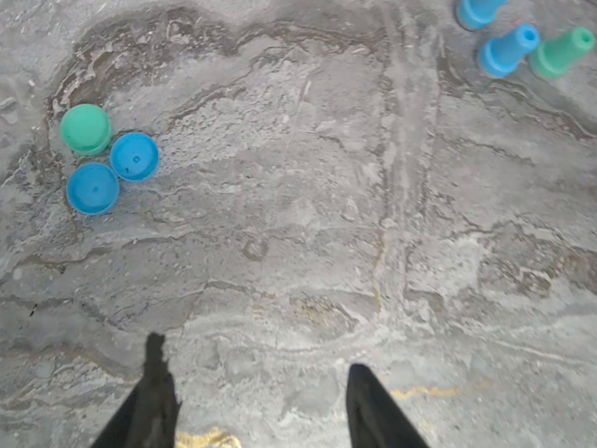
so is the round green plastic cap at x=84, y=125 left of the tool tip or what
yep
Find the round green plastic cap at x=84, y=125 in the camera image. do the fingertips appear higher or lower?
lower
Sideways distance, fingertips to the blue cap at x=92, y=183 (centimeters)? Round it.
9 to the left
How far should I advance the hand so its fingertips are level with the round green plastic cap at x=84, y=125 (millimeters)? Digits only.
142
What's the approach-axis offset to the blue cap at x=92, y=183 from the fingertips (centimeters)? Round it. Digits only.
12
